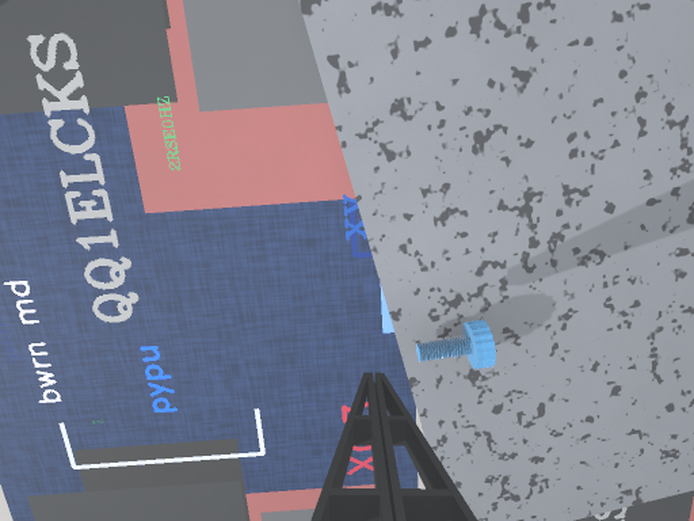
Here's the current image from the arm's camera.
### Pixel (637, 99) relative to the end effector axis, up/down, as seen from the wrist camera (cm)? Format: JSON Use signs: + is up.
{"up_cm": 9.6}

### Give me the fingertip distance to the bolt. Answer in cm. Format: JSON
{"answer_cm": 4.8}

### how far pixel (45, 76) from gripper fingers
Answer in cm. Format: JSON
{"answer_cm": 16.1}

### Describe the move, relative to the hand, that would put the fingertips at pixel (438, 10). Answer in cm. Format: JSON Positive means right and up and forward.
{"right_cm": 2.4, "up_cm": 12.6, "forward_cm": 3.6}

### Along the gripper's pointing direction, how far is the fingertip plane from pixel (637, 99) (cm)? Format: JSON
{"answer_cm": 3.8}

